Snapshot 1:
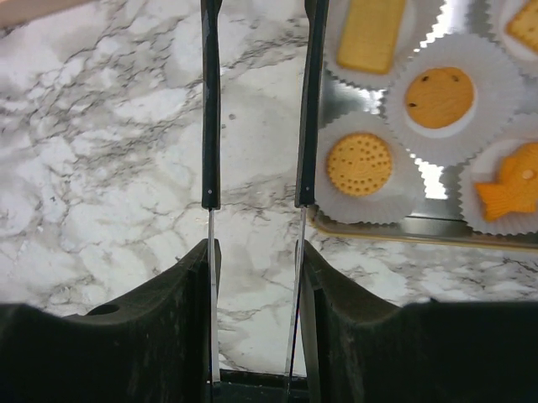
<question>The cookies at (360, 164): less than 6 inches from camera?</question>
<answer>No.</answer>
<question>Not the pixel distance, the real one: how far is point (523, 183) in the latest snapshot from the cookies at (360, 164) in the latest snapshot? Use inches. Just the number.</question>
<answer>4.3</answer>
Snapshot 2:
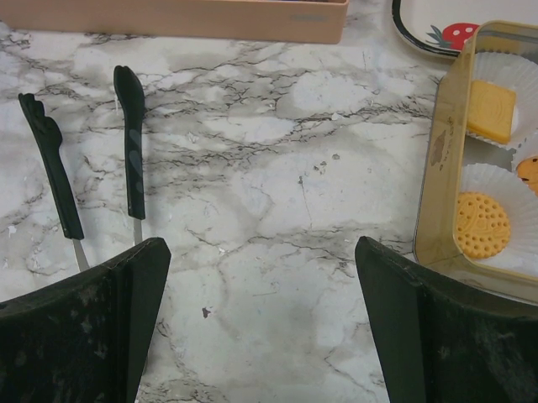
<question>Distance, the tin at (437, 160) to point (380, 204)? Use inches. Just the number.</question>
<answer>2.0</answer>
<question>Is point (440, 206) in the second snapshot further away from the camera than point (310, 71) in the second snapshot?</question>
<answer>No.</answer>
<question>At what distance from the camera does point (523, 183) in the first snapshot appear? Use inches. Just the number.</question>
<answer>8.7</answer>
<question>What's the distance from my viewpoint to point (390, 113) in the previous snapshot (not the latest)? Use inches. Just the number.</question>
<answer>9.0</answer>
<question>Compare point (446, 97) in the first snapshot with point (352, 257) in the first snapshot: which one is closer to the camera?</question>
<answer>point (446, 97) in the first snapshot</answer>
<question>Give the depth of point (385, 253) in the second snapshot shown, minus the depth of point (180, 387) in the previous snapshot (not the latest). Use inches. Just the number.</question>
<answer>1.4</answer>
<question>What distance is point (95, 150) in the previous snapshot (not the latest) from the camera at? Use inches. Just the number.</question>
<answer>12.6</answer>
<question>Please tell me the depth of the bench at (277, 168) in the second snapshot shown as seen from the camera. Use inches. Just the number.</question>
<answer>10.5</answer>
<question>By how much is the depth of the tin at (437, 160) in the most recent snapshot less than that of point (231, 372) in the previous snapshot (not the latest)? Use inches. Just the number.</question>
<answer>5.1</answer>
